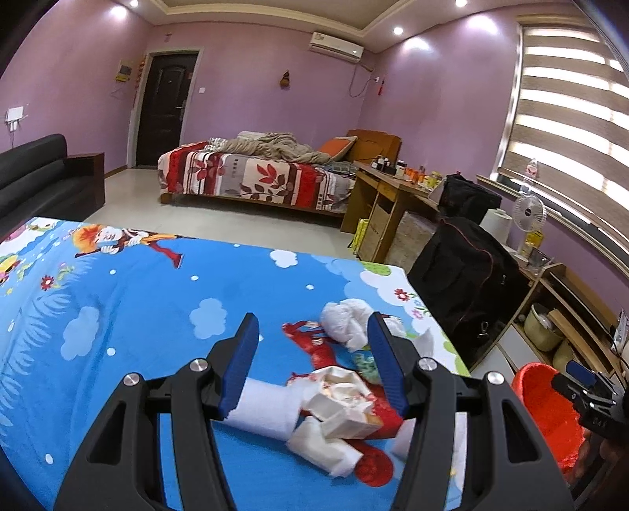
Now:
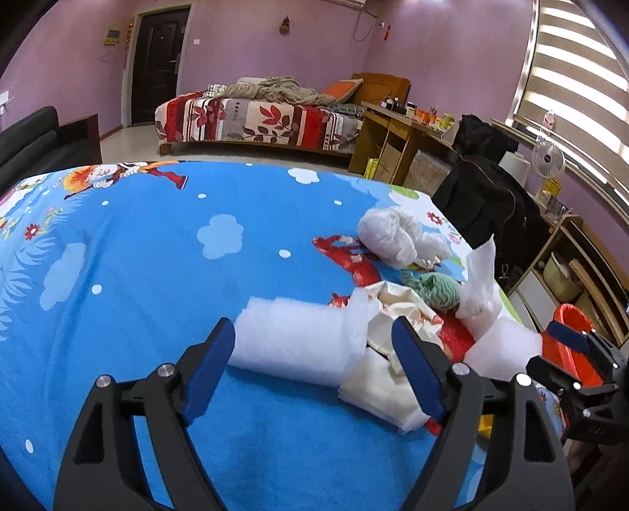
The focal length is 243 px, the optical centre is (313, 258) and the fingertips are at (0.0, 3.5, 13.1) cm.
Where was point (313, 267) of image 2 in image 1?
[279, 350]
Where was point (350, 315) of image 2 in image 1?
[292, 395]
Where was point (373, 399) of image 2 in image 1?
[310, 452]
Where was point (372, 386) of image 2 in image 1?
[309, 443]
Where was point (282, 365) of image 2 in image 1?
[246, 423]
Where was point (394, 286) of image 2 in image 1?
[340, 370]
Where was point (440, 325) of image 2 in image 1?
[372, 402]
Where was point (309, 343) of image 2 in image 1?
[264, 411]
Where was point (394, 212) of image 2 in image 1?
[348, 306]
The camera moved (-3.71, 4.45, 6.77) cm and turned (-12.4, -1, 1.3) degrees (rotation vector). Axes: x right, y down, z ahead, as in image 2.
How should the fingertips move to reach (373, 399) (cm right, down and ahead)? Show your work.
Match in image 1: (310, 452)
Lens distortion: too large to triangulate
Depth ~ 13.9 cm
Right of the camera ~ 4.0 cm
Down from the camera ~ 9.4 cm
From the fingertips = (right, down, depth) - fingertips = (4.0, 9.4, 13.9) - (0.0, 3.5, 13.1) = (4.0, 5.9, 0.8) cm
Would closing now pinch that exact spot? no
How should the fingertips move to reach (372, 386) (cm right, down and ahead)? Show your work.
Match in image 1: (309, 443)
Lens distortion: too large to triangulate
Depth ~ 14.3 cm
Right of the camera ~ 3.9 cm
Down from the camera ~ 8.6 cm
From the fingertips = (right, down, depth) - fingertips = (3.9, 8.6, 14.3) - (0.0, 3.5, 13.1) = (3.9, 5.1, 1.2) cm
Would closing now pinch that exact spot? no
